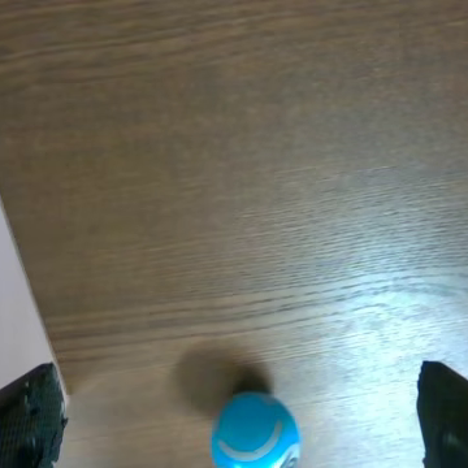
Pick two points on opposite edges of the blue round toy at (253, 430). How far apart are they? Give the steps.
True span: about 5.2 cm
Opposite edges: (215, 430), (298, 430)
Span in the image = 298 - 215 = 83 px
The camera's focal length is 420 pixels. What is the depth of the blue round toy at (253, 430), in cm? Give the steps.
Depth = focal length * true span / span in the image = 420 * 5.2 / 83 = 26.3 cm
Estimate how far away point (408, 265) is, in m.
0.273
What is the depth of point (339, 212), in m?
0.255
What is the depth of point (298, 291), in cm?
27.3
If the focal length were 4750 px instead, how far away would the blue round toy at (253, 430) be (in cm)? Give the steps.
Depth = focal length * true span / span in the image = 4750 * 5.2 / 83 = 297.6 cm
